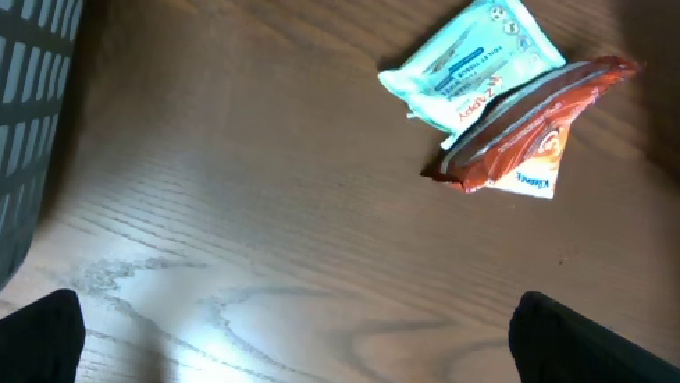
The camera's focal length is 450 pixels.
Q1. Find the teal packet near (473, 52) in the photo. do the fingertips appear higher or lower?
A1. Lower.

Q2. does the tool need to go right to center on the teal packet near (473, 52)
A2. Yes.

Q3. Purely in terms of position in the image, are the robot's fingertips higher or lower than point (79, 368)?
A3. Higher.

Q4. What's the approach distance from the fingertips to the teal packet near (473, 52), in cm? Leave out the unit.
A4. 26.8

